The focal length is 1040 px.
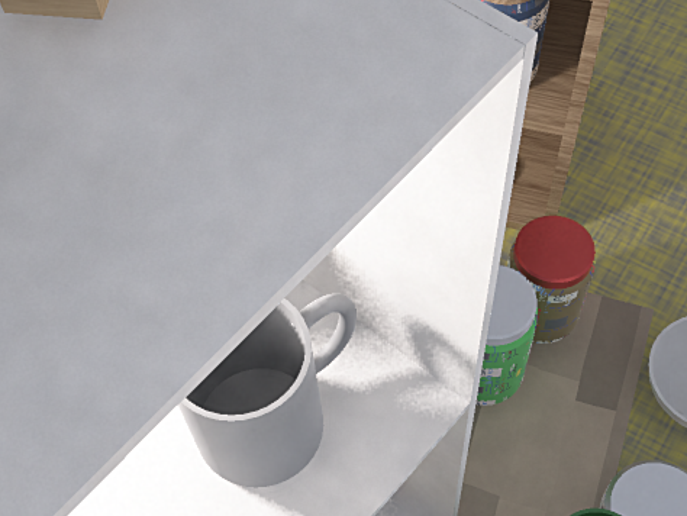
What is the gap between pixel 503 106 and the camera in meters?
0.38

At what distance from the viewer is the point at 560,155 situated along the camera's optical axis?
90.8cm

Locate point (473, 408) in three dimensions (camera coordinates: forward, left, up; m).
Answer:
(0.615, -0.077, -0.089)

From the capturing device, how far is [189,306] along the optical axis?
11.89 inches

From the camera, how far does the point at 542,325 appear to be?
3.010 ft

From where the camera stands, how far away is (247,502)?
1.888 ft

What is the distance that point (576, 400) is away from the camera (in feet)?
3.03

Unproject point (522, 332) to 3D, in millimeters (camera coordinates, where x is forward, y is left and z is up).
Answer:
(820, -141, -59)

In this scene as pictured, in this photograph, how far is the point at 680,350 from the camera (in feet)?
3.06

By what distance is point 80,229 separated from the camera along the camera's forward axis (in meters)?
0.32

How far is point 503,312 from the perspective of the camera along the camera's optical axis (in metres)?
0.82
